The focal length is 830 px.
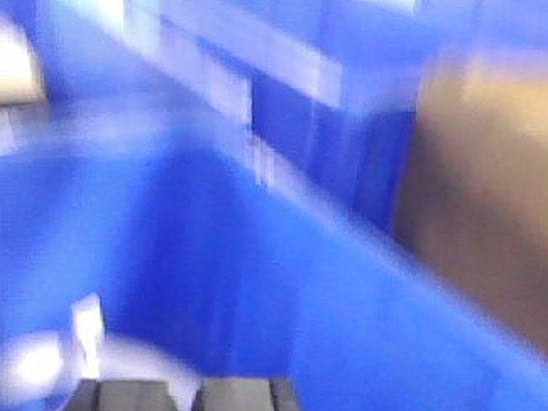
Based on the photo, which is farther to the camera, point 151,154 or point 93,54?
point 93,54

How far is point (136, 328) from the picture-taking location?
1.997 ft

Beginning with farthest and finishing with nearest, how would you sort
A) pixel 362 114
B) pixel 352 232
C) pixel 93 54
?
pixel 93 54, pixel 362 114, pixel 352 232

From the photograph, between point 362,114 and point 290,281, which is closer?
point 290,281

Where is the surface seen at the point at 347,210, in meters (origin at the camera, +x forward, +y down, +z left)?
(0.722, 0.004, -0.062)

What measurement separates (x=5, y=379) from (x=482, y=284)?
35.2 cm

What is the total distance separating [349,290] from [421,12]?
22.87 inches

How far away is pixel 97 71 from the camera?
30.52 inches

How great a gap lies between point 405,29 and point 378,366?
612 millimetres

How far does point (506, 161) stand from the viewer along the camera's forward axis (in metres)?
0.626

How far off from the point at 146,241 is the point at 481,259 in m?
0.250

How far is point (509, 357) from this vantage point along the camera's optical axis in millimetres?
395

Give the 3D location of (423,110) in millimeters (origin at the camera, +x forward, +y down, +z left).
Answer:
(707, -78, -122)

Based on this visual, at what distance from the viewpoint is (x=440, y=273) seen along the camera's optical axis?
0.686m

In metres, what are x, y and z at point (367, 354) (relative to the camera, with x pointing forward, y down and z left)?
(0.462, 0.080, -0.050)

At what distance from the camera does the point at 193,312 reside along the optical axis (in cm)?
60.2

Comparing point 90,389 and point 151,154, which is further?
point 151,154

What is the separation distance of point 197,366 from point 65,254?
0.426ft

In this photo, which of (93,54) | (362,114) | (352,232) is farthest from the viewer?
(93,54)

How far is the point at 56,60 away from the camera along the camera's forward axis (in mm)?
838

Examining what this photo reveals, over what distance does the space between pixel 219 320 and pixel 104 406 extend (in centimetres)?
48.0

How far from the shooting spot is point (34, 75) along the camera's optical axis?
807 mm

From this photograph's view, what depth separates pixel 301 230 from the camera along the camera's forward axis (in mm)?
502
